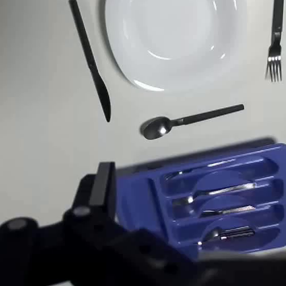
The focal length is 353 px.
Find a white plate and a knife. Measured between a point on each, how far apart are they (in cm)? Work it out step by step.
White plate: pixel (122, 10), depth ≈ 54.3 cm
Knife: pixel (91, 59), depth ≈ 59.6 cm
Gap across the image ≈ 8.5 cm
Depth gap = 59.6 - 54.3 = 5.3 cm
Straight-line distance = √(gap across the image² + depth gap²) = √(8.5² + 5.3²) = 10.0 cm
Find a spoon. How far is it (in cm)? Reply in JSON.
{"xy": [212, 114], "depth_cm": 65.5}
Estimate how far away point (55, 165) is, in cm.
70.8
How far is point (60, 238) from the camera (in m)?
0.11
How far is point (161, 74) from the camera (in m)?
0.60
